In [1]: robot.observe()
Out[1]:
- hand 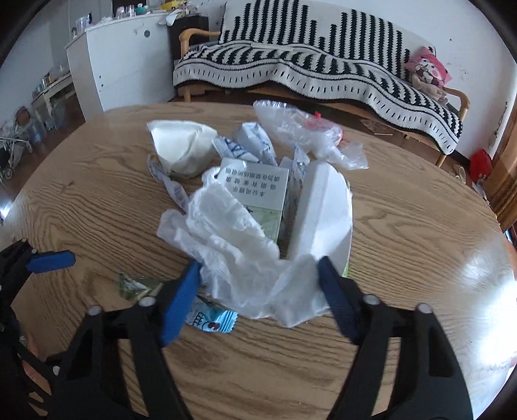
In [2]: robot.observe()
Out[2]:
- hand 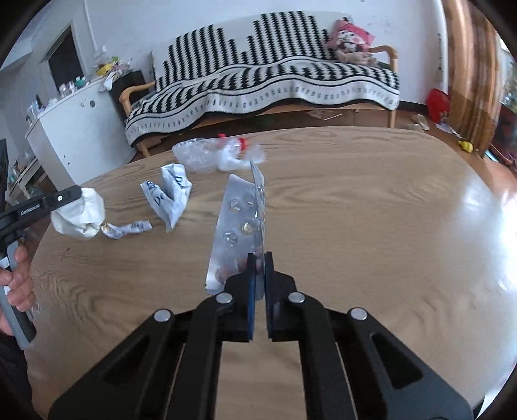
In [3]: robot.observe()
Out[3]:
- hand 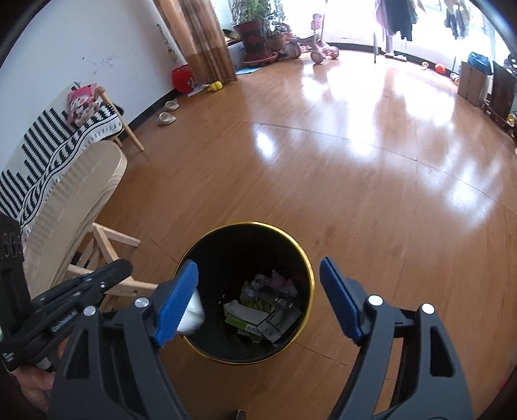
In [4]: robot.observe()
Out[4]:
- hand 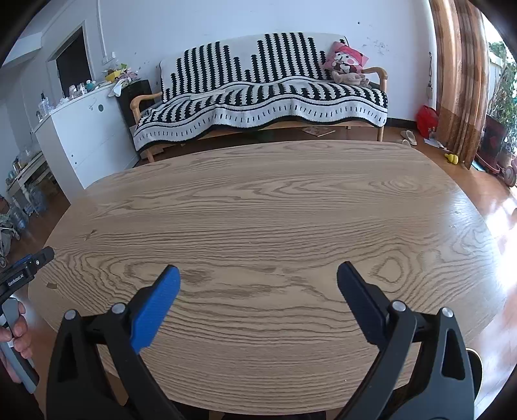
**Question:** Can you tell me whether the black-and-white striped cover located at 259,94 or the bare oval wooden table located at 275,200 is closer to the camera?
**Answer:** The bare oval wooden table is closest.

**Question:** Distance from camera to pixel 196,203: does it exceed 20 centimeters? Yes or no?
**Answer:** yes

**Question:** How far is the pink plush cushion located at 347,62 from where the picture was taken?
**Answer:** 102.8 centimeters or so.

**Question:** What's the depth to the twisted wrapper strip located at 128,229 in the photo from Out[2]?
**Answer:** Depth: 25.5 centimeters.

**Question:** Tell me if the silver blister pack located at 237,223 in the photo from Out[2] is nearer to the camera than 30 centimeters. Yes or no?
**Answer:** yes

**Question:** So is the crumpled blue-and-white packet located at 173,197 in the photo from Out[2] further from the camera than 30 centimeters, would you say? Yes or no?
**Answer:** no

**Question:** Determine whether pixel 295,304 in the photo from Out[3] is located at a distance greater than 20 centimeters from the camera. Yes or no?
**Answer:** yes

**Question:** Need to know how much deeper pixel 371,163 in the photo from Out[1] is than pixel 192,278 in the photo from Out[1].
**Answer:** Roughly 15.4 centimeters.

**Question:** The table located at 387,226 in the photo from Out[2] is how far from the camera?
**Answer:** 19.6 centimeters, roughly.

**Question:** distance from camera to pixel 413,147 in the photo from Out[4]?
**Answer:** Its depth is about 130.4 centimeters.

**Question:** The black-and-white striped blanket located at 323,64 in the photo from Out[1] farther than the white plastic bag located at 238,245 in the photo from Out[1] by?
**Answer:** 57.0 centimeters behind.

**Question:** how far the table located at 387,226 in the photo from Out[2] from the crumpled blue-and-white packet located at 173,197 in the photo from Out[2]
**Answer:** roughly 27.0 centimeters

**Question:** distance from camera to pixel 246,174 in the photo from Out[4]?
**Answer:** Looks like 40.2 centimeters.

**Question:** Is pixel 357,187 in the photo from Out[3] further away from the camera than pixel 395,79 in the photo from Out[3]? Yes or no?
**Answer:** no

